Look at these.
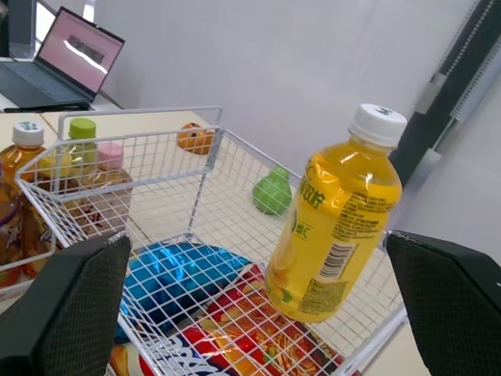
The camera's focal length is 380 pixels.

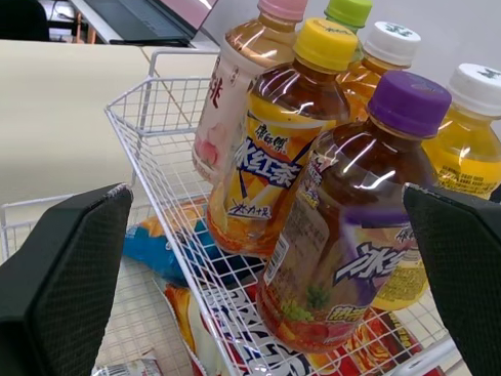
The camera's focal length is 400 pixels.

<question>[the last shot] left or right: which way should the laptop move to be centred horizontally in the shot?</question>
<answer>right</answer>
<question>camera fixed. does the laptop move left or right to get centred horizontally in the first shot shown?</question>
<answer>right</answer>
